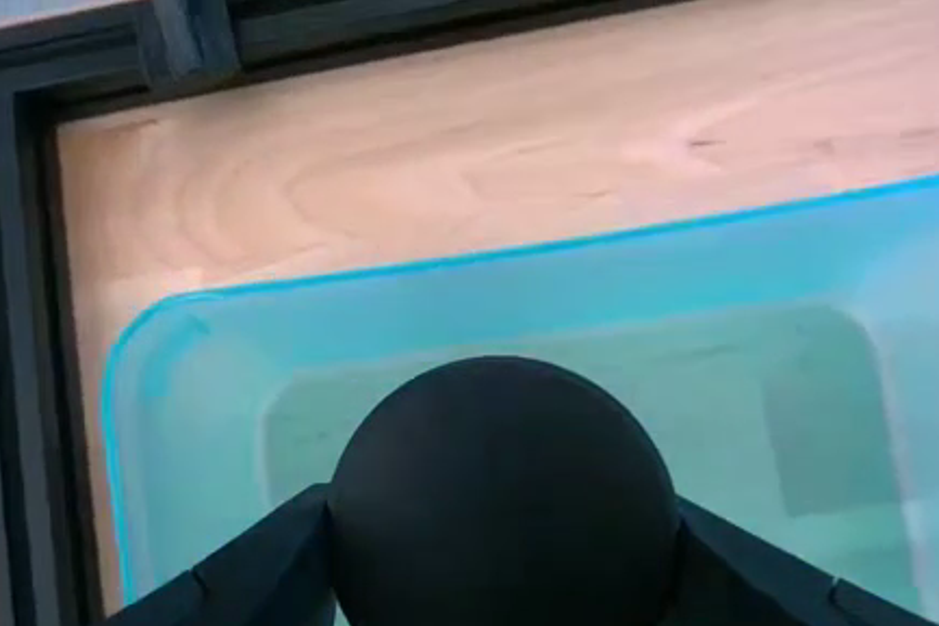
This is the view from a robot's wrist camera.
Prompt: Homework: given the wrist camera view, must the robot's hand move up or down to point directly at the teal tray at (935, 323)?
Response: up

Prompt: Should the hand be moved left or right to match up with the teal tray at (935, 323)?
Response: right

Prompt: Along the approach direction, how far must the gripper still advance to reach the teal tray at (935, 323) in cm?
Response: 8.4 cm

